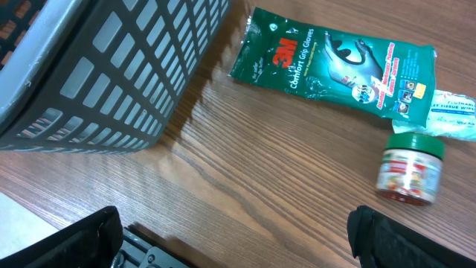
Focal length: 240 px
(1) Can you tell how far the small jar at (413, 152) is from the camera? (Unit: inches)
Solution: 12.0
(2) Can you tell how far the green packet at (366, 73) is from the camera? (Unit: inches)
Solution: 14.5
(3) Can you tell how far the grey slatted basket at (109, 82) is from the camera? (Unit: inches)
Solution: 7.3
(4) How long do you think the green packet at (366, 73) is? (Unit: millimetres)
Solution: 294
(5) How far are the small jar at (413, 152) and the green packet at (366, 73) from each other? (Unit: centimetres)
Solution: 13.6
